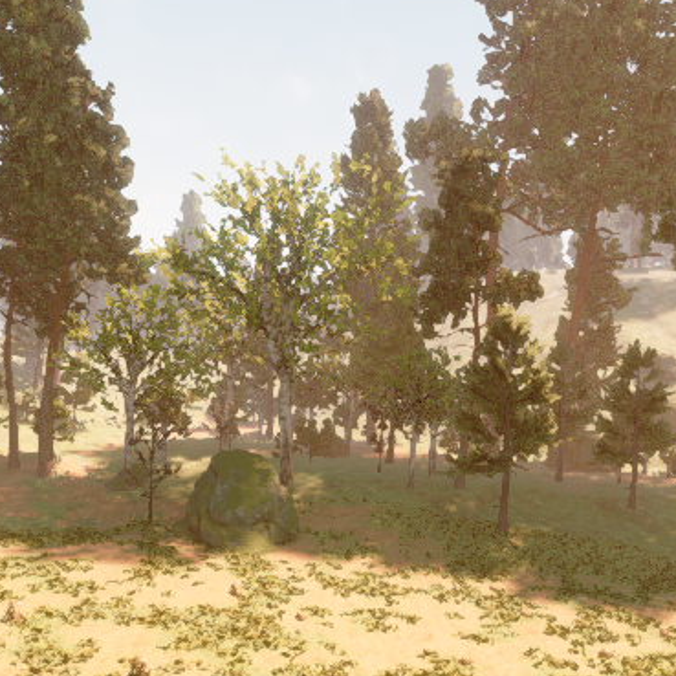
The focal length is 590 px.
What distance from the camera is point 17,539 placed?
30.6 metres

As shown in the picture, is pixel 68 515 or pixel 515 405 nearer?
pixel 515 405

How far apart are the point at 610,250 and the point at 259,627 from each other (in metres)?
55.8

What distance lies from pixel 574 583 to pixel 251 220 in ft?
95.4

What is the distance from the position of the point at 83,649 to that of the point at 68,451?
41.7m

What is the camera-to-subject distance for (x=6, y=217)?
157ft

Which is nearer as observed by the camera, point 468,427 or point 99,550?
point 99,550

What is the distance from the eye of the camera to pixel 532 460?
203 feet

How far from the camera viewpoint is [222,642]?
19.9 meters

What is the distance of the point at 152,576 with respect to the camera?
2582cm

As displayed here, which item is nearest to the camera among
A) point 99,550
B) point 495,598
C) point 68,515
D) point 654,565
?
point 495,598

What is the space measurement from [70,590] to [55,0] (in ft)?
132

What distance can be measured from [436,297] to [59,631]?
2871 centimetres

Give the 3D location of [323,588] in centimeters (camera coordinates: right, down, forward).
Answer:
(-65, 1195, 2667)

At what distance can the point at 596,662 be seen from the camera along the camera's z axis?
20139 mm

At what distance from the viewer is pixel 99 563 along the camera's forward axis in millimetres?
27158

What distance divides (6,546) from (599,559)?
31.8m

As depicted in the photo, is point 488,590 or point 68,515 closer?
point 488,590

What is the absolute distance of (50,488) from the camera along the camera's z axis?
136ft

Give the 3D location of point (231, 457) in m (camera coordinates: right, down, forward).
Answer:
(-6.71, 7.80, 37.35)

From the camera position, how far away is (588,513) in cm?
3852

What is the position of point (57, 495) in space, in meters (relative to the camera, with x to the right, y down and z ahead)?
(-19.13, 11.03, 40.45)

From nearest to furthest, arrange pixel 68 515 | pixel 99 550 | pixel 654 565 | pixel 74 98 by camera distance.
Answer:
pixel 99 550
pixel 654 565
pixel 68 515
pixel 74 98
